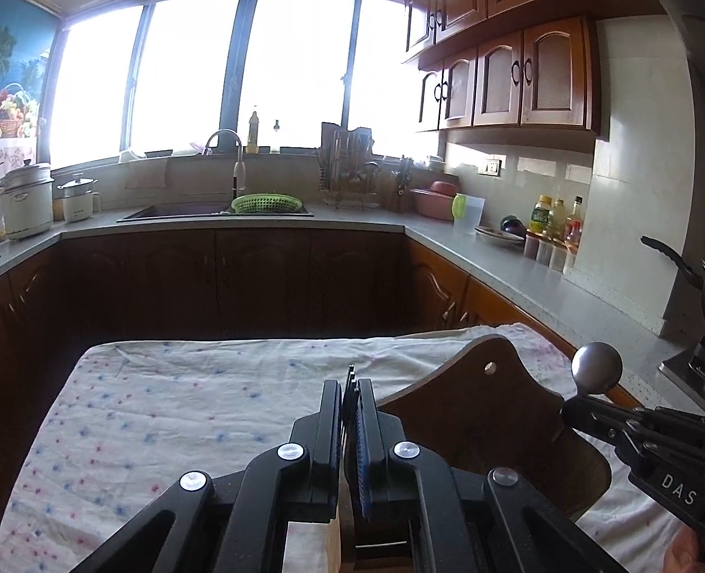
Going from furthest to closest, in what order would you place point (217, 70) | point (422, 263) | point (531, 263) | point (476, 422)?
point (217, 70) > point (422, 263) > point (531, 263) > point (476, 422)

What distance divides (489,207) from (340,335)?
3.233 feet

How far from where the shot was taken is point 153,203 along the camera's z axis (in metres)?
1.357

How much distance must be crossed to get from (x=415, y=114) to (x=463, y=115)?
0.479 metres

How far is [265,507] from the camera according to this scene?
0.167 ft

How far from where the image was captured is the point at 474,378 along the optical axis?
12.9cm

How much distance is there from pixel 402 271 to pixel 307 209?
46.7 centimetres

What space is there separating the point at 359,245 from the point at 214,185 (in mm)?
825

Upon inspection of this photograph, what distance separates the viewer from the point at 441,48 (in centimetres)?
115.5

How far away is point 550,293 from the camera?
62.8 cm

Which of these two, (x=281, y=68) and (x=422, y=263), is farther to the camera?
(x=281, y=68)

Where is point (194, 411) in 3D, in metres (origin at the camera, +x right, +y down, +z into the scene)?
(-0.162, 0.126, 0.278)

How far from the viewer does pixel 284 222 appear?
3.532ft

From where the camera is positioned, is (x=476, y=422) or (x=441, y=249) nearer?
(x=476, y=422)

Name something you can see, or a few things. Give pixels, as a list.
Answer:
- fork [350, 375]

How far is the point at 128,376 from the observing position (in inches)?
11.91

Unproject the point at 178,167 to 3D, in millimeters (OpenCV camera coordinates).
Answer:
(-867, -615, 1346)

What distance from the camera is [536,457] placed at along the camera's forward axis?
0.449ft
